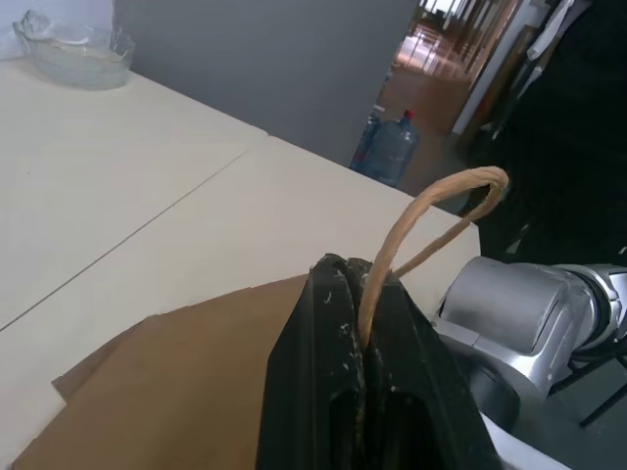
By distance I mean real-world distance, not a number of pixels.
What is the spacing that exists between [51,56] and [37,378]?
1.616ft

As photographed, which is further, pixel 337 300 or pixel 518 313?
pixel 518 313

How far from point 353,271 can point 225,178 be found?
1.494ft

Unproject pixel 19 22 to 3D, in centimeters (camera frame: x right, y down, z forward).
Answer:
(-44.3, -32.3, 57.5)

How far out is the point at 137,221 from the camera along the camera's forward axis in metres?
0.396

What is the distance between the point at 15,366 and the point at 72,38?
60.2 cm

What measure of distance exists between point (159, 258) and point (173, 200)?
0.100 meters

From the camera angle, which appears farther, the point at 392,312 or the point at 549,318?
the point at 549,318

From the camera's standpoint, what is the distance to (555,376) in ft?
0.671

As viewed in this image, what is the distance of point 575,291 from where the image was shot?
0.239 metres

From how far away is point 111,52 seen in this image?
2.146 ft

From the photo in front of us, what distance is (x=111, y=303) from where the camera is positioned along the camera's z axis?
311 millimetres

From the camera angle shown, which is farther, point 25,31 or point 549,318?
point 25,31

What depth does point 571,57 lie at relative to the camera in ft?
2.842

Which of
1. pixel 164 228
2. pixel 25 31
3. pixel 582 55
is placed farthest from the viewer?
pixel 582 55

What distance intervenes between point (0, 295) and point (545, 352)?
36.7cm

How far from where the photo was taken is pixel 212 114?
670 millimetres

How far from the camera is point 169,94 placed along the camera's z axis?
67.4cm

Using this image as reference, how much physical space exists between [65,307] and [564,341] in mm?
341

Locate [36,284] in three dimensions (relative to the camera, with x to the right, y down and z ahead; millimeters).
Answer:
(-220, 39, 304)

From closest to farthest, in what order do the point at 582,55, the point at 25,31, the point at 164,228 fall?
1. the point at 164,228
2. the point at 25,31
3. the point at 582,55

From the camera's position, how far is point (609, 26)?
0.823 m

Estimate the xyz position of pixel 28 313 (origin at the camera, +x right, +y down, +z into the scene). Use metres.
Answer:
(-0.211, 0.058, 0.283)
